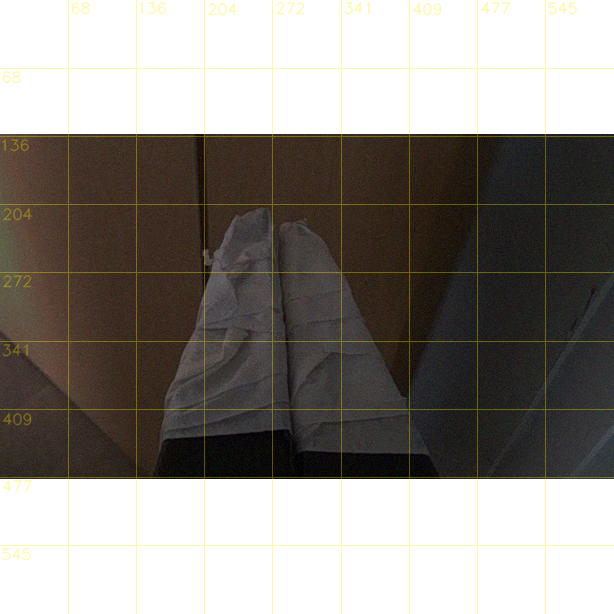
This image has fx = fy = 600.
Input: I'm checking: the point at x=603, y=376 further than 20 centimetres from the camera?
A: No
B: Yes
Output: B
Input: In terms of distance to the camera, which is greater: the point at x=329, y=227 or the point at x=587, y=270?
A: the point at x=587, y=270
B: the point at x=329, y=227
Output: A
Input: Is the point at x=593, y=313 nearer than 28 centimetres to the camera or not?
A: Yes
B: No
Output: B
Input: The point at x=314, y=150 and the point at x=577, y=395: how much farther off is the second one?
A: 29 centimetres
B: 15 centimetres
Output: B
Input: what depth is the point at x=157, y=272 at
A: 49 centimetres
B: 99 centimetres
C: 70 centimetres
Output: A
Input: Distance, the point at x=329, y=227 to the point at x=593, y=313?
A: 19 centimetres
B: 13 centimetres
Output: A
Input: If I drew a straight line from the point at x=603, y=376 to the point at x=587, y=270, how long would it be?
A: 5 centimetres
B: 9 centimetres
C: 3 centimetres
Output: B
